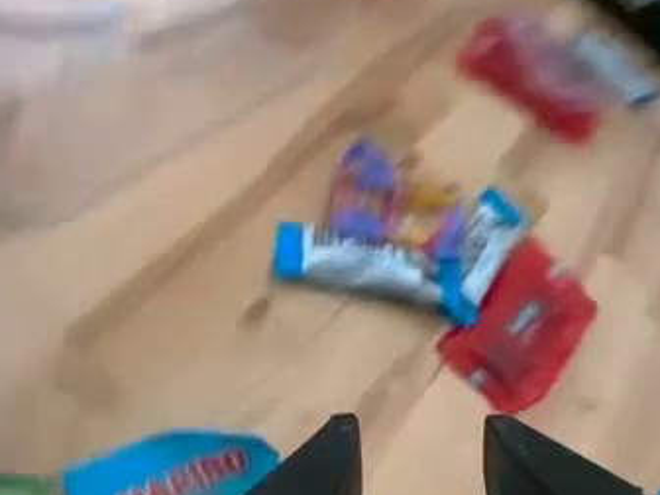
The span of the red candy at column 511, row 352 from edge to edge is 5.6 centimetres.
Along the camera's viewing axis, the blue multicolour candy packet at column 146, row 494 is 22.8 centimetres out.
Measured in 3D, the distance from the blue multicolour candy packet at column 146, row 494 to the red candy at column 511, row 352 is 18.9 centimetres.
The estimated depth of the red candy at column 511, row 352 from the camera is 32.8 centimetres.
